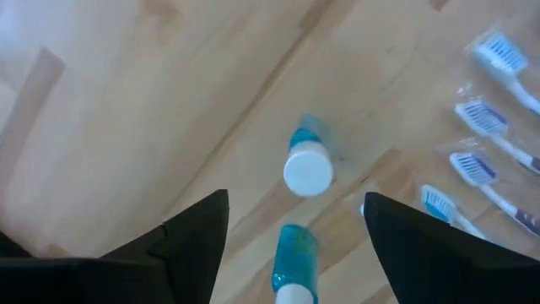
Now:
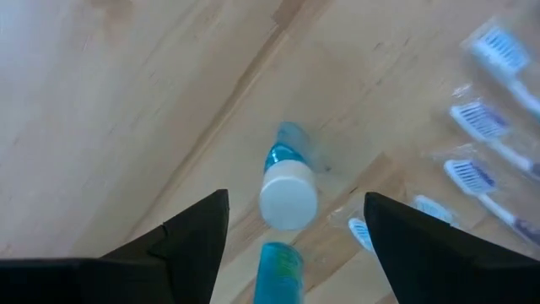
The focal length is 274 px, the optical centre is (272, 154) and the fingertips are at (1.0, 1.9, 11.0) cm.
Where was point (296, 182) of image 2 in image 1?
[316, 156]
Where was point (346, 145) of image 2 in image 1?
[359, 138]
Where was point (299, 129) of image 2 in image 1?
[320, 120]
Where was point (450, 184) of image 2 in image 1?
[454, 175]
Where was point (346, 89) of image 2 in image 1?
[361, 87]
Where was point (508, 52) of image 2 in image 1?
[508, 56]
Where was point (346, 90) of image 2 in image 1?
[361, 89]
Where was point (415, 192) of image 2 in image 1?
[422, 182]
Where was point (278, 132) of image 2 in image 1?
[300, 121]
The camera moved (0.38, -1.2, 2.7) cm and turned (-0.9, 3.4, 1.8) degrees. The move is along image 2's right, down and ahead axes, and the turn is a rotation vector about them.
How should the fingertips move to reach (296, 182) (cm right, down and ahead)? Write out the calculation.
Match in image 1: (316, 156)
Lens distortion: small
Without the rotation = (316, 156) rotated by (0.9, -3.4, -1.8) degrees = (299, 151)
Shift in y = 151 - 182 = -31 px
Pixels from centre = 151 - 154 = -3 px
Depth = (focal length × move down - pixels from centre × move ahead) / shift = (274 × (-1.2) - (-3) × 2.7) / (-31) = (-328.8 - (-8.1)) / (-31) = -320.7 / (-31) = 10.3 cm
Right of the camera = (x - centre x) × depth / focal length = (296 - 272) × 10.3 / 274 = 0.9 cm
Down from the camera = (y - centre y) × depth / focal length = (182 - 154) × 10.3 / 274 = 1.1 cm
Offset = (right, down, depth) - fingertips = (0.9, 1.1, 10.3) - (1.0, 1.9, 11.0) = (-0.1, -0.8, -0.7) cm
Would the fingertips close on that exact spot? yes
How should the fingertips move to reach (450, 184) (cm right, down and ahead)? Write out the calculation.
Match in image 1: (454, 175)
Lens distortion: small
Without the rotation = (454, 175) rotated by (0.9, -3.4, -1.8) degrees = (432, 165)
Shift in y = 165 - 184 = -19 px
Pixels from centre = 165 - 154 = 11 px
Depth = (focal length × move down - pixels from centre × move ahead) / shift = (274 × (-1.2) - 11 × 2.7) / (-19) = (-328.8 - 29.7) / (-19) = -358.5 / (-19) = 18.9 cm
Right of the camera = (x - centre x) × depth / focal length = (450 - 272) × 18.9 / 274 = 12.3 cm
Down from the camera = (y - centre y) × depth / focal length = (184 - 154) × 18.9 / 274 = 2.1 cm
Offset = (right, down, depth) - fingertips = (12.3, 2.1, 18.9) - (1.0, 1.9, 11.0) = (11.3, 0.2, 7.9) cm
Would the fingertips close on that exact spot? no
